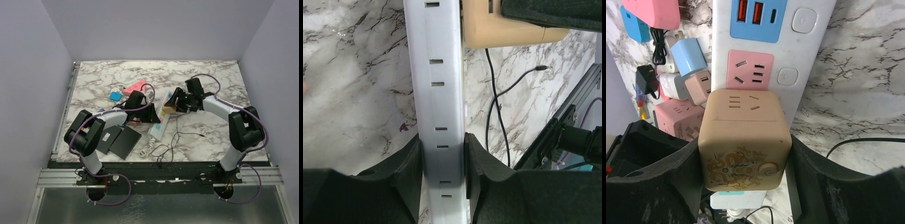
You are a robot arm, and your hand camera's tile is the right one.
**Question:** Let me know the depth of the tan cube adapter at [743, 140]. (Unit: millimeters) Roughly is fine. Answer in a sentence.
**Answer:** In camera coordinates, the tan cube adapter at [743, 140] has a depth of 104 millimetres.

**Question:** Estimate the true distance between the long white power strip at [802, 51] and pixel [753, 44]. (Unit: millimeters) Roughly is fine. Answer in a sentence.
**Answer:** Pixel [753, 44] lies at a distance from the long white power strip at [802, 51] of about 37 millimetres.

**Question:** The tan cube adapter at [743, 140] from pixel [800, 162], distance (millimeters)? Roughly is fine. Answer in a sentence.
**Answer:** The tan cube adapter at [743, 140] and pixel [800, 162] sit about 33 millimetres from each other.

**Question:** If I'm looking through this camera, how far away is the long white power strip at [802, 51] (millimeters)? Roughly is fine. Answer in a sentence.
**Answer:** The camera is separated from the long white power strip at [802, 51] by 135 millimetres.

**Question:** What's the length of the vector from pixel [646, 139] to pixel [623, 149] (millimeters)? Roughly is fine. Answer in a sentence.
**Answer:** The vector from pixel [646, 139] to pixel [623, 149] has a length of 24 millimetres.

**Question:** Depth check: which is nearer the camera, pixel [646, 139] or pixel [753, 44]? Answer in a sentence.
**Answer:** Out of pixel [646, 139] and pixel [753, 44], closest to the camera is pixel [753, 44].

